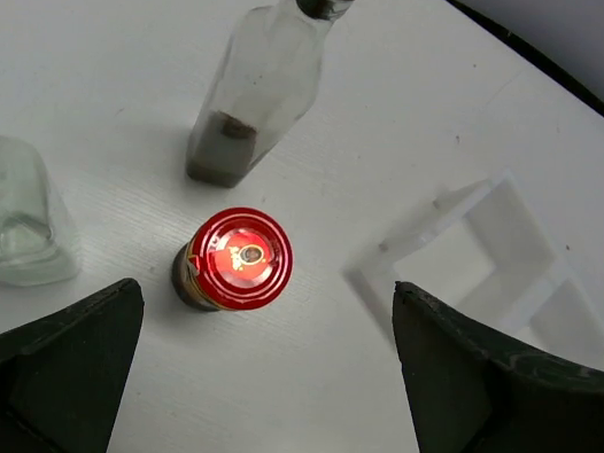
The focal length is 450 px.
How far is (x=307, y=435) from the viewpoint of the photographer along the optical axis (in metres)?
0.411

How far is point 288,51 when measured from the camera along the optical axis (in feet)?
0.774

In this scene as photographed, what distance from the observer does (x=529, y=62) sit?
61.9cm

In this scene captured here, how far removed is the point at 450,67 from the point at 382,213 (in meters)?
0.221

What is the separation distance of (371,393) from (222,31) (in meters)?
0.393

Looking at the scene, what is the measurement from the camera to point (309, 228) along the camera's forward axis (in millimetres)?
452

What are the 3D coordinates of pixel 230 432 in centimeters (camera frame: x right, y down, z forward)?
(-6.3, 18.1, 38.6)

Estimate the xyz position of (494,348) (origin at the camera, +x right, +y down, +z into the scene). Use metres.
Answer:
(0.038, 0.024, 0.090)

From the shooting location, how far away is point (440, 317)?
109mm

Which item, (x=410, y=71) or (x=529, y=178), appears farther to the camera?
(x=529, y=178)

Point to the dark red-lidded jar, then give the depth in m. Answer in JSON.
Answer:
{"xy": [242, 255], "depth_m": 0.279}

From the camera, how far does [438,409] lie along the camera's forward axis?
10.6 cm

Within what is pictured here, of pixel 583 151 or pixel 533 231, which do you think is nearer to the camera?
pixel 533 231

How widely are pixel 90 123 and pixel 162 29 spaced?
0.120 m

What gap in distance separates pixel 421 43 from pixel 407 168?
16.5 centimetres

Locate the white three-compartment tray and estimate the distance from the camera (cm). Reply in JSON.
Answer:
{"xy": [498, 259], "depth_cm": 52.4}

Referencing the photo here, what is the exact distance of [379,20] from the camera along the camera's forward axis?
21.14 inches

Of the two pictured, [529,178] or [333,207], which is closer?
[333,207]

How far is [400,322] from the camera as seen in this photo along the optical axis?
0.456ft
